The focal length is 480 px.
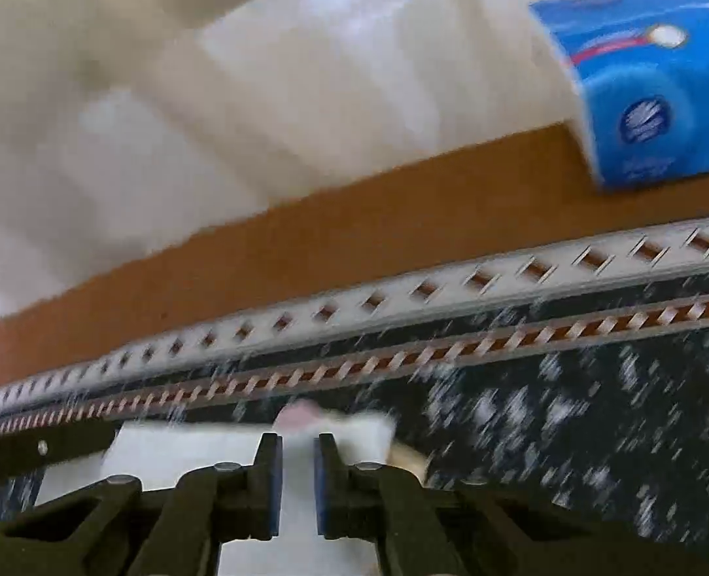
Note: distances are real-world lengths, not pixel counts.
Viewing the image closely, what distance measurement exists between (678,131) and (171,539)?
207 millimetres

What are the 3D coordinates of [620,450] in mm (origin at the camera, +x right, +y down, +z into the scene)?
(82, 46, 125)

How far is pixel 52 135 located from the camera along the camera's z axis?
26.1 centimetres

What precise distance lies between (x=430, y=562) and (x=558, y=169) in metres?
0.191

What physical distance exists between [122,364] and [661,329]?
0.263 metres

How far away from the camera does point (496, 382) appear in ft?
0.516

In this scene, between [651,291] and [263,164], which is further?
[263,164]

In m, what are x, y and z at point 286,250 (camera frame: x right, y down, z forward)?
(-0.035, -0.020, 0.255)

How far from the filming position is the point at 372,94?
0.833ft

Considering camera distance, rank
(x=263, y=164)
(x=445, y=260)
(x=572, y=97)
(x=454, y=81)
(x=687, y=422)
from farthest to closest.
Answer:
1. (x=263, y=164)
2. (x=454, y=81)
3. (x=445, y=260)
4. (x=572, y=97)
5. (x=687, y=422)

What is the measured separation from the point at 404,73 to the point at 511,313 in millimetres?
147

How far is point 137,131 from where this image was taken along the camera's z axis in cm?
26.6

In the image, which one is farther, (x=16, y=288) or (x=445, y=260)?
(x=16, y=288)

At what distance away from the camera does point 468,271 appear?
189 mm

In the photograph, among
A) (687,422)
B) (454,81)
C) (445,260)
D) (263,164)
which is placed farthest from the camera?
(263,164)

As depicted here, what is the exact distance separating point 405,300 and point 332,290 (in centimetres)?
3.9

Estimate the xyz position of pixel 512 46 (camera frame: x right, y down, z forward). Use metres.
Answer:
(0.086, -0.127, 0.224)

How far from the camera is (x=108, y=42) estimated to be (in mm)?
218

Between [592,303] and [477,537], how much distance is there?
112 mm

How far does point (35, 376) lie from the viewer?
0.301 m

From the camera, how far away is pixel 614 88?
0.148 m

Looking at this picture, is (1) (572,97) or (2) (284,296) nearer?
(1) (572,97)

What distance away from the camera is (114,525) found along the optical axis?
63 mm
